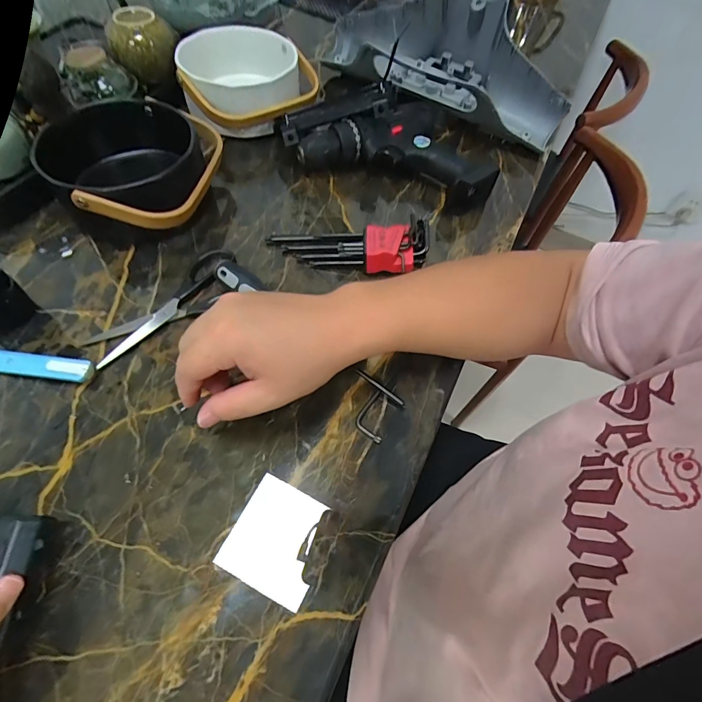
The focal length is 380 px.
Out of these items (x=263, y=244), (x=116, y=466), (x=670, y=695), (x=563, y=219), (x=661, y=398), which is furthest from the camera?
(x=563, y=219)

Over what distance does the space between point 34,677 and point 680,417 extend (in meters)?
0.412

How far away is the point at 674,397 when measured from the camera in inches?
8.84

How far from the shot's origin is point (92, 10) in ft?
1.599

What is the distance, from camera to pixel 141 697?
0.757 feet

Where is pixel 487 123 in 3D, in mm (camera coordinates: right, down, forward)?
(184, -306, 517)

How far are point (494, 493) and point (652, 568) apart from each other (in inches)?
5.43

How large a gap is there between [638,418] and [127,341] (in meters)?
0.398

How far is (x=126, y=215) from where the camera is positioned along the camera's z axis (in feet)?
1.171

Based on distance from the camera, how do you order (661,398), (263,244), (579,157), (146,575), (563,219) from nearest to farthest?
(661,398)
(146,575)
(263,244)
(579,157)
(563,219)

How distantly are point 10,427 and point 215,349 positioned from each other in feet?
0.679

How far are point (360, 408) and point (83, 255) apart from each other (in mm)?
328

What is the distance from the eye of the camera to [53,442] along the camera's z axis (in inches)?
11.84

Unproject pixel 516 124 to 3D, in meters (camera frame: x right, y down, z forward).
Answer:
(0.230, -0.315, 0.535)

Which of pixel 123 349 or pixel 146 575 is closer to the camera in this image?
pixel 146 575

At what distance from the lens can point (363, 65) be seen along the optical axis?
0.522m

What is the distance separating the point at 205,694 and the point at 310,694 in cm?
6.4

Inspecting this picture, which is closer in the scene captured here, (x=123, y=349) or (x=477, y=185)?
(x=123, y=349)

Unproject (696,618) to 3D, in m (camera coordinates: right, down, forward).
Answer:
(0.144, 0.111, 0.160)

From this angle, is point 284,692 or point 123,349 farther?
point 123,349

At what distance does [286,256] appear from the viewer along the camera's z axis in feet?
1.348

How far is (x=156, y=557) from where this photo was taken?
10.53 inches

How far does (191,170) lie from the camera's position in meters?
0.427
